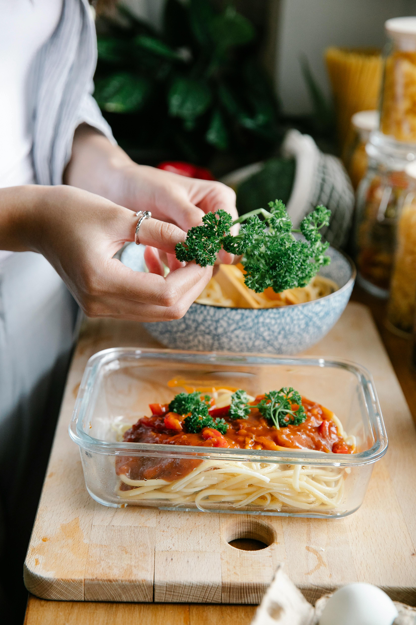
The longest measurement of the glass food container located at column 224, row 467 is around 20.9 cm.
Of the jar with white lid located at column 359, row 144 and the glass food container located at column 224, row 467, the camera is farther from the jar with white lid.
